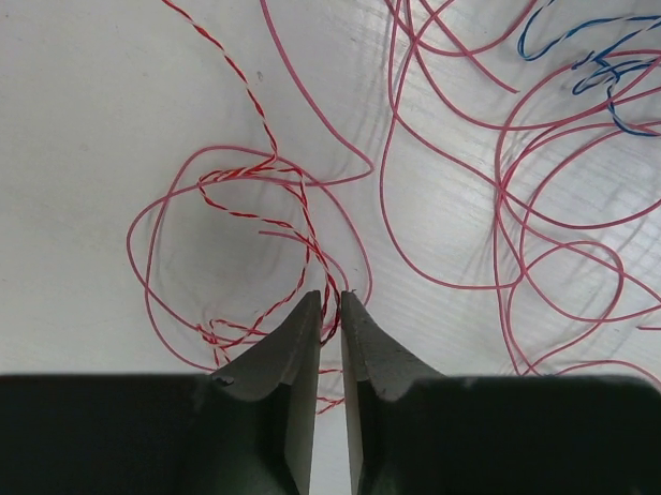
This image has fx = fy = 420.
From where the picture was taken, pixel (x=294, y=86) is about 15.3cm away.
The real-world distance between pixel (x=557, y=146) and pixel (x=62, y=6) is approximately 18.5cm.
Looking at pixel (x=401, y=373) and pixel (x=258, y=20), the one further back is pixel (x=258, y=20).
From the viewpoint of this photo, pixel (x=557, y=146) is 15.9cm away.
